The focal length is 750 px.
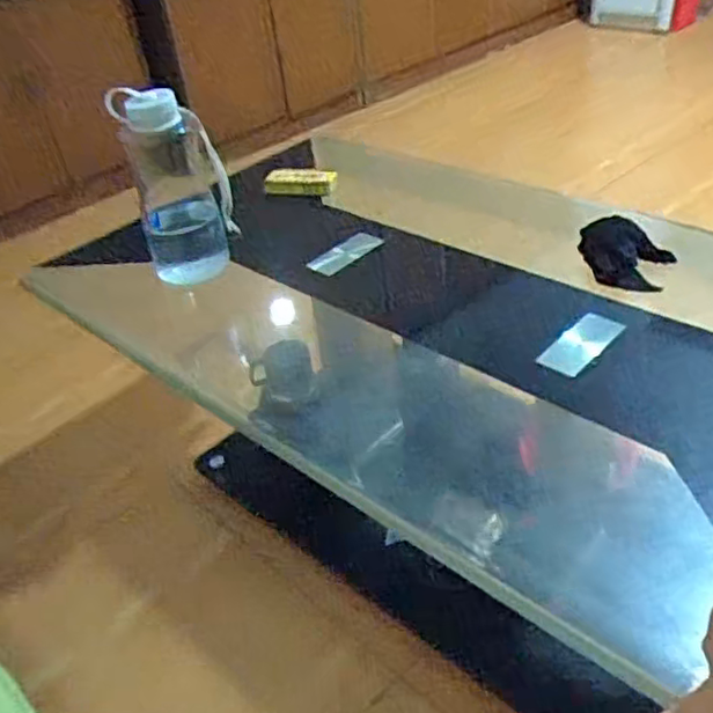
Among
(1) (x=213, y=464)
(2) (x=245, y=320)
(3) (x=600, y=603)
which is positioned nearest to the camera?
(3) (x=600, y=603)

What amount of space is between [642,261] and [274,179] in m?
0.669

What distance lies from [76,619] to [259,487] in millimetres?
359

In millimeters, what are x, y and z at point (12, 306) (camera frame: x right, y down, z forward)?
(-741, -108, 1621)

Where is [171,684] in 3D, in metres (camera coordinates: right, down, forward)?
(-0.274, 0.488, 1.120)

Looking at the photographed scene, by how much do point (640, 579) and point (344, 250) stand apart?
0.683m

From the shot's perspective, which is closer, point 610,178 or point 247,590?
point 247,590

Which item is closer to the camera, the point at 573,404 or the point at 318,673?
the point at 573,404

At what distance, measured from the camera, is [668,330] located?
92.2 cm

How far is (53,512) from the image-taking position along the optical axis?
1.357 meters

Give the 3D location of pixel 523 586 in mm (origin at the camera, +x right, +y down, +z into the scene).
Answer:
(147, 202, 661)

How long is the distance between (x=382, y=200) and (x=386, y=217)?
3.5 cm

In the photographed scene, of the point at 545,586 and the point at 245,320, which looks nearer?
the point at 545,586

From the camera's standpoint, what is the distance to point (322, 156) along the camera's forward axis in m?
1.477

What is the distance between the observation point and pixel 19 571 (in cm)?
127.4

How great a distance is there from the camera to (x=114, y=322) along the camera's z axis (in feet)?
4.008

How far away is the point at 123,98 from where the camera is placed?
1008 mm

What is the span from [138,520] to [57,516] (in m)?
0.148

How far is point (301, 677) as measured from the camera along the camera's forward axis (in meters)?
1.086

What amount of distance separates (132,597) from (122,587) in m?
0.029

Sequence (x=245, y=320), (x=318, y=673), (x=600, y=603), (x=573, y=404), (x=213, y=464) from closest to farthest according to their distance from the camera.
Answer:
(x=600, y=603), (x=573, y=404), (x=318, y=673), (x=245, y=320), (x=213, y=464)

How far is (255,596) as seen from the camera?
3.976 ft

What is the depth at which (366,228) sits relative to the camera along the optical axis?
1205mm
